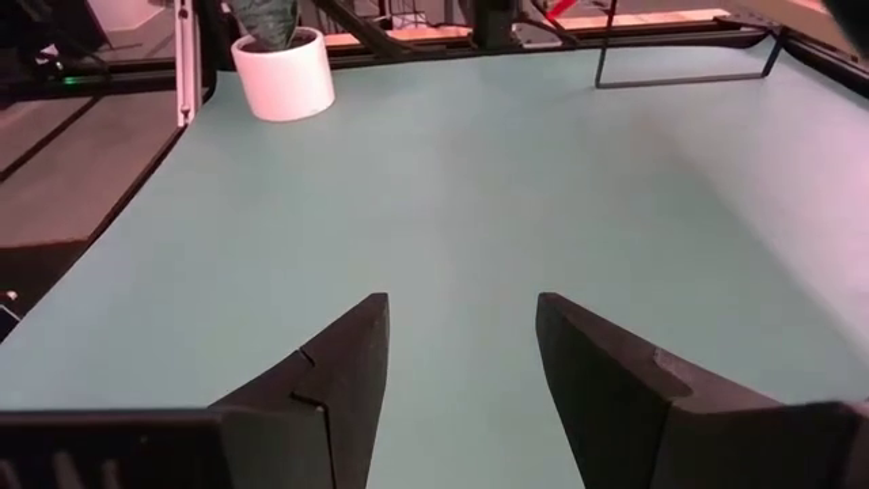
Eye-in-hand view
gripper-frame in-plane fingertip move to the white plant pot at (283, 75) (m)	0.165 to the left, then 0.057 up
remaining stroke from the gripper tips to the white plant pot at (283, 75) (m)	0.393
